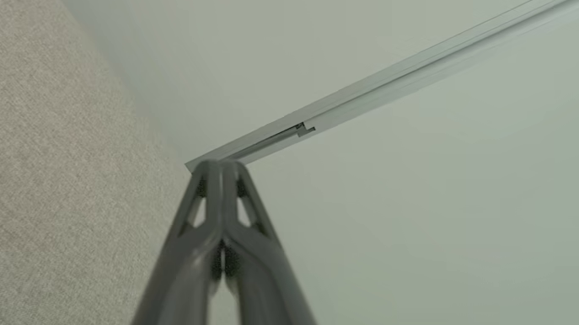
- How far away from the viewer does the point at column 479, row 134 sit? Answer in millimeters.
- 730 millimeters
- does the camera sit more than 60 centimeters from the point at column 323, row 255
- Yes
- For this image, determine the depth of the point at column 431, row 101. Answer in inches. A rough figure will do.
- 27 inches
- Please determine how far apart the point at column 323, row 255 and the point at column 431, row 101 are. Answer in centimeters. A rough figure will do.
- 39 centimeters
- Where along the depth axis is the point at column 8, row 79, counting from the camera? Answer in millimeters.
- 227 millimeters
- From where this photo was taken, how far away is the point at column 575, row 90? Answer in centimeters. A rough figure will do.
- 69 centimeters
